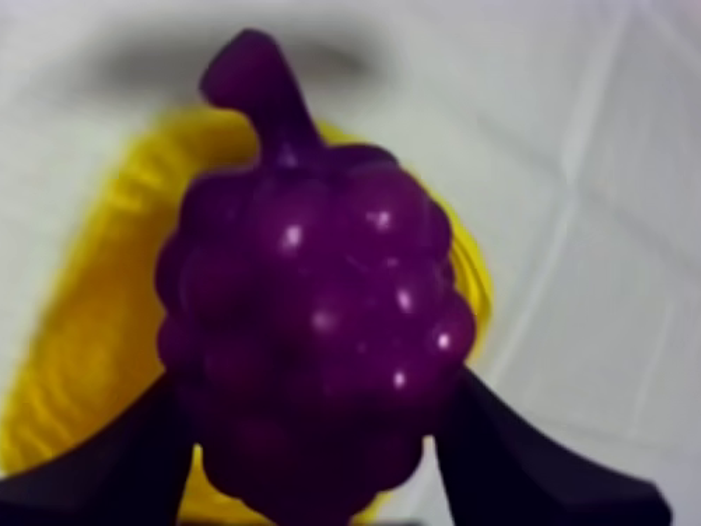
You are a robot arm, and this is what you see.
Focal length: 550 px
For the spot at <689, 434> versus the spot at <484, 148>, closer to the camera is the spot at <484, 148>.
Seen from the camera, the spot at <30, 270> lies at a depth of 10.5 inches.
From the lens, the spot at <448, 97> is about 12.8 inches away.
